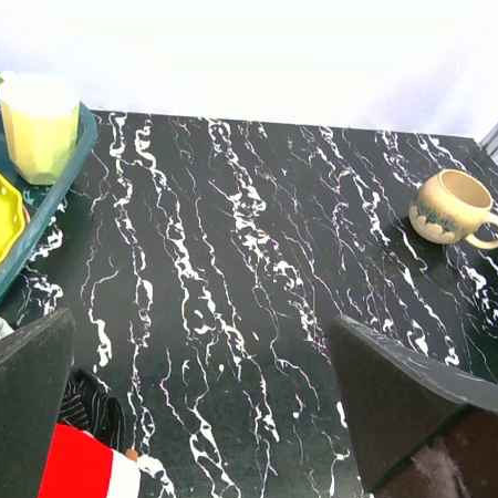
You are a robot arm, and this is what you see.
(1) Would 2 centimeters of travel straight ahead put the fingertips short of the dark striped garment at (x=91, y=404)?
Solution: Yes
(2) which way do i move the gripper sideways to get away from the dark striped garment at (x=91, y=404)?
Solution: Right
